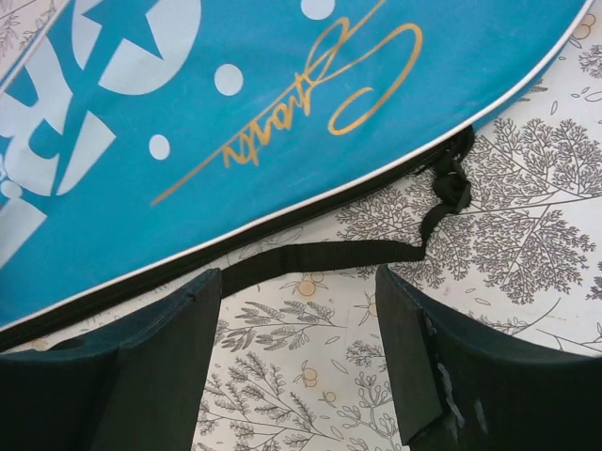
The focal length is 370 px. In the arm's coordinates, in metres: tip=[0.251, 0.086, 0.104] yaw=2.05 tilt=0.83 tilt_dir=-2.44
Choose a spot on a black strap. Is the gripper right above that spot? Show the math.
Black strap: at (329, 256)
Where the gripper would land: (334, 249)
Gap right in the picture ≈ -0.003 m
Gap up in the picture ≈ -0.004 m
Picture right, in the arm's axes = (cos(yaw), sin(yaw)) = (cos(2.05), sin(2.05)) = (-0.461, 0.887)
Picture up, in the arm's axes = (-sin(yaw), cos(yaw)) = (-0.887, -0.461)
Move = gap right * picture right + gap up * picture up = -0.003 * (-0.461, 0.887) + (-0.004) * (-0.887, -0.461) = (0.005, -0.001) m
Goal = tip + move = (0.251, 0.086) + (0.005, -0.001) = (0.256, 0.085) m
Length of the move = sqrt(0.005^2 + (-0.001)^2) = 0.005 m
Lined up (within 0.02 m)? 0.005 < 0.02, so yes
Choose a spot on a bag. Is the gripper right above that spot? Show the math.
Bag: at (176, 131)
Where the gripper would land: (334, 249)
Gap right in the picture ≈ -0.095 m
Gap up in the picture ≈ 0.075 m
Picture right, in the arm's axes = (cos(yaw), sin(yaw)) = (cos(2.05), sin(2.05)) = (-0.461, 0.887)
Picture up, in the arm's axes = (-sin(yaw), cos(yaw)) = (-0.887, -0.461)
Move = gap right * picture right + gap up * picture up = -0.095 * (-0.461, 0.887) + 0.075 * (-0.887, -0.461) = (-0.023, -0.119) m
Goal = tip + move = (0.251, 0.086) + (-0.023, -0.119) = (0.228, -0.033) m
Length of the move = sqrt((-0.023)^2 + (-0.119)^2) = 0.121 m
Lined up (within 0.02 m)? 0.121 >= 0.02, so no
